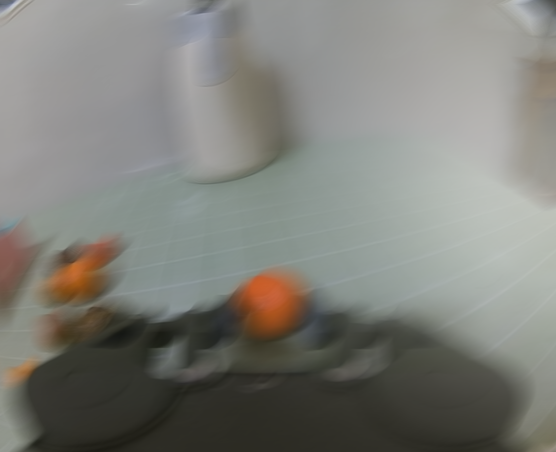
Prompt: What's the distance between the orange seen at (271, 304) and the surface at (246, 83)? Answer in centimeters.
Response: about 30 cm

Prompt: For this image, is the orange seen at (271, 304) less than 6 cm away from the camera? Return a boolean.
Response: false

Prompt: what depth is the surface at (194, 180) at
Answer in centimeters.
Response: about 39 cm

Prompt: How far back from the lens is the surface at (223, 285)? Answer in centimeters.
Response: about 19 cm

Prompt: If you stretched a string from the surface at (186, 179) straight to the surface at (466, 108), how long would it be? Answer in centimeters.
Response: about 71 cm

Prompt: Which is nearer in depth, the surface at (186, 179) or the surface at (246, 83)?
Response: the surface at (246, 83)

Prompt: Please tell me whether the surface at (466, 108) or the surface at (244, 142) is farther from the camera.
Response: the surface at (466, 108)

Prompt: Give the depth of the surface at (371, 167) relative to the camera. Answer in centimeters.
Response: about 36 cm

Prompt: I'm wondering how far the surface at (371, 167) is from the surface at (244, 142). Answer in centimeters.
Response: about 19 cm

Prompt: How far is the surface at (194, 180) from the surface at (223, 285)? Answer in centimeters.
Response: about 24 cm

